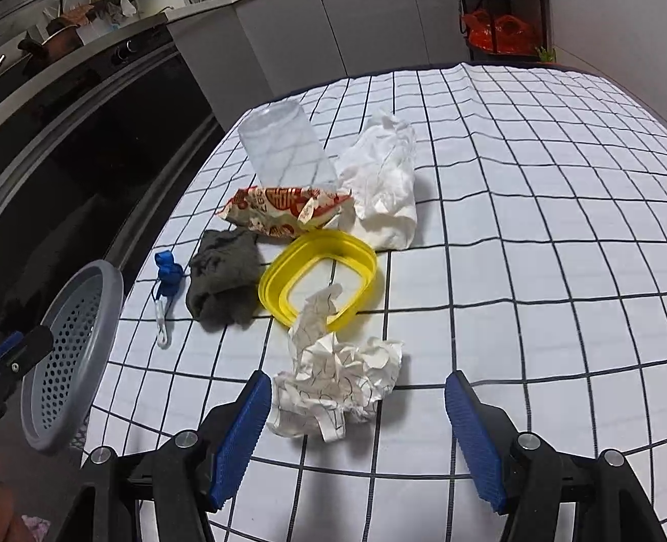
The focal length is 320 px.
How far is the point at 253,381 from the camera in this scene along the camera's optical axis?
106mm

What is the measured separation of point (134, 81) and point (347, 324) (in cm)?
81.4

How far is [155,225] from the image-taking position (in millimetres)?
660

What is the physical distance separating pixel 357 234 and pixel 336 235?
0.015m

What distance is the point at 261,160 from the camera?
0.702 ft

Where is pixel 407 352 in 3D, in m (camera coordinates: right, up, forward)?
(0.041, -0.044, 0.165)

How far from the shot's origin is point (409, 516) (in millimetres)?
110

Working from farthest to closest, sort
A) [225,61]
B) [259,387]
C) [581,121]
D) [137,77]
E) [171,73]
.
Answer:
[225,61] → [171,73] → [137,77] → [581,121] → [259,387]

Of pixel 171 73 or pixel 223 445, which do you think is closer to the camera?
pixel 223 445

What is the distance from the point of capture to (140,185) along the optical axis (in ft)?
2.008

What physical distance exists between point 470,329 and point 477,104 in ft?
0.985

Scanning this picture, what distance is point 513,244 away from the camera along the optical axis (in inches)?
7.22

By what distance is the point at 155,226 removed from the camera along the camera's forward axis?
0.659m

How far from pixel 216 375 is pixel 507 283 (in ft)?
0.652

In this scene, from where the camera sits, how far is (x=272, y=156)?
21.0 cm

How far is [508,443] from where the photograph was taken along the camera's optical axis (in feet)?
0.216

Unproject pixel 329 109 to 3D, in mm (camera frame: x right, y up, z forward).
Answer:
(-10, 237, 416)

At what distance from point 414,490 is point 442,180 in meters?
0.225

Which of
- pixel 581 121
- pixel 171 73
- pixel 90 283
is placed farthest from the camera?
pixel 171 73

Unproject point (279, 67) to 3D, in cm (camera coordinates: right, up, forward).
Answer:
(-25.8, 92.0, 118.4)

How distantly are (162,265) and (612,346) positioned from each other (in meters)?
0.348

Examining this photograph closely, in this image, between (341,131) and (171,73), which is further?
(171,73)

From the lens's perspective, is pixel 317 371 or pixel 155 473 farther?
pixel 317 371
